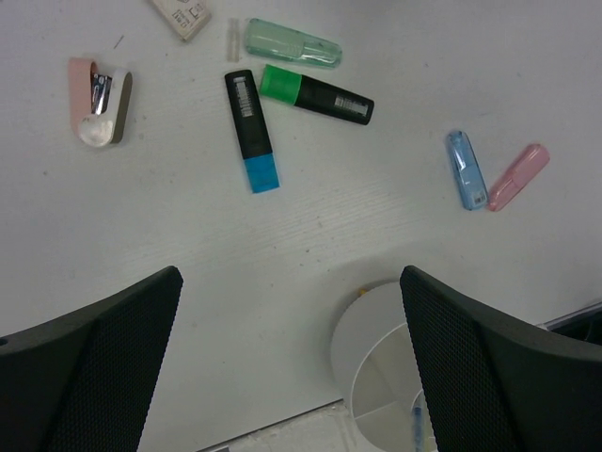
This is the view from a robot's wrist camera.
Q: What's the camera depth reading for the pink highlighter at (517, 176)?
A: 38.9 centimetres
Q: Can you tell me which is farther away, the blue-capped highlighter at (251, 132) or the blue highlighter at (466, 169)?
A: the blue highlighter
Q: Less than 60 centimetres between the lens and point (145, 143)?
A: yes
